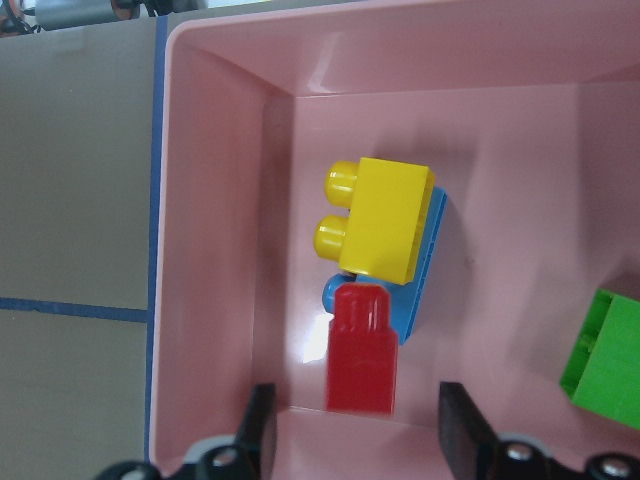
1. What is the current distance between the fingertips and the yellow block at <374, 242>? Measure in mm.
around 105 millimetres
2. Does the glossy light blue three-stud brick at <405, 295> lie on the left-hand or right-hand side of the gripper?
right
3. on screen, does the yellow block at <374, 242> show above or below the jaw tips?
above
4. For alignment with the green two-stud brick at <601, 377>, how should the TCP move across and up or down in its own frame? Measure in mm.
136 millimetres right; 24 millimetres down
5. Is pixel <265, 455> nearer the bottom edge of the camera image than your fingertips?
yes
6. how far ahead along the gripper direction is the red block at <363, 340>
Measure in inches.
around 2.1 inches
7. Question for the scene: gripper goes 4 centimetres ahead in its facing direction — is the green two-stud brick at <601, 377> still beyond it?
yes
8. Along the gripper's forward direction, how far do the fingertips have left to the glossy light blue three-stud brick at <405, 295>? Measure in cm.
around 11.4 centimetres
